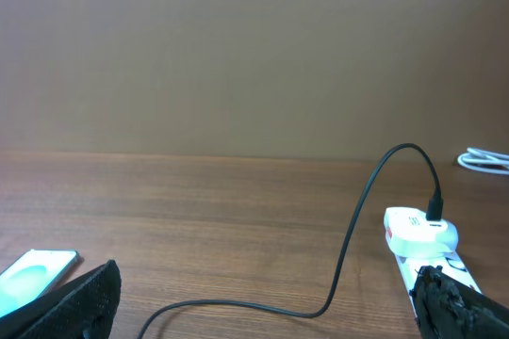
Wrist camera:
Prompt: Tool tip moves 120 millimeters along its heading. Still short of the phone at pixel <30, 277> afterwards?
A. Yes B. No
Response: A.

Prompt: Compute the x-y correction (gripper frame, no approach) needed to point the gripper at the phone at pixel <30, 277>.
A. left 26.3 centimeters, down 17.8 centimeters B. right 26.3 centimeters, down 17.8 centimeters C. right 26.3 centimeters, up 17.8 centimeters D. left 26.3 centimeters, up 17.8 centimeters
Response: A.

